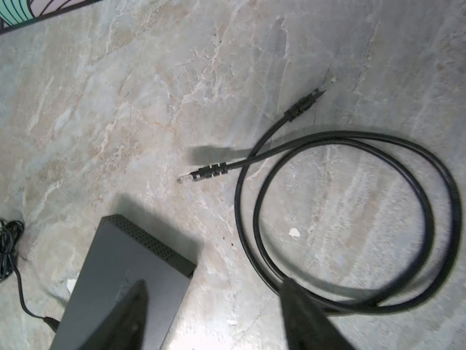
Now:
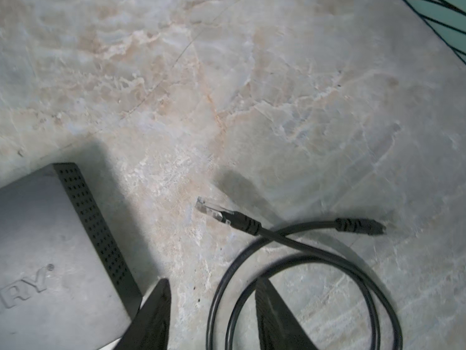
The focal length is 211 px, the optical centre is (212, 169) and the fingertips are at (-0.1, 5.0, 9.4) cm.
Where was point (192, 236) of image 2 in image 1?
[200, 206]
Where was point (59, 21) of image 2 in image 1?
[77, 154]
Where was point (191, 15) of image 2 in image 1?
[122, 94]
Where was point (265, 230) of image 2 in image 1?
[234, 163]
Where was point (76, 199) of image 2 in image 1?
[123, 228]
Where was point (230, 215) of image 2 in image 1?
[197, 171]
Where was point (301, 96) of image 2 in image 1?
[202, 71]
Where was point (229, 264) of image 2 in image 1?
[234, 205]
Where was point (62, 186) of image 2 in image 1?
[112, 225]
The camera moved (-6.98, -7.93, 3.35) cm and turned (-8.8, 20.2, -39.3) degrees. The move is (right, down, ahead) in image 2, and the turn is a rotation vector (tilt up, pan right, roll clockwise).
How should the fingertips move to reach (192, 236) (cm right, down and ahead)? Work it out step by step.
Match in image 1: (200, 206)
Lens distortion: small
With the camera's turn undone = (200, 206) rotated by (8.8, -20.2, 39.3) degrees = (115, 134)
Parallax in y = 134 - 236 = -102 px
Pixels from centre = 134 - 169 = -35 px
Depth = (focal length * move down - pixels from centre * move ahead) / parallax = (211 * (-7.93) - (-35) * 3.35) / (-102) = (-1673.23 - (-117.25)) / (-102) = -1555.98 / (-102) = 15.3 cm
Right of the camera ≈ -1.5 cm
Down from the camera ≈ 4.6 cm
Offset = (right, down, depth) - fingertips = (-1.5, 4.6, 15.3) - (-0.1, 5.0, 9.4) = (-1.4, -0.4, 5.9) cm
Would the fingertips close on that exact spot? no
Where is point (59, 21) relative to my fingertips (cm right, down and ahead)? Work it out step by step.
Match in image 1: (77, 154)
Lens distortion: small, but non-square pixels can throw off triangulation
Depth ≈ 13.8 cm
Right of the camera ≈ -10.1 cm
Down from the camera ≈ -9.1 cm
Offset = (right, down, depth) - fingertips = (-10.1, -9.1, 13.8) - (-0.1, 5.0, 9.4) = (-10.0, -14.1, 4.4) cm
Would the fingertips close on that exact spot? no
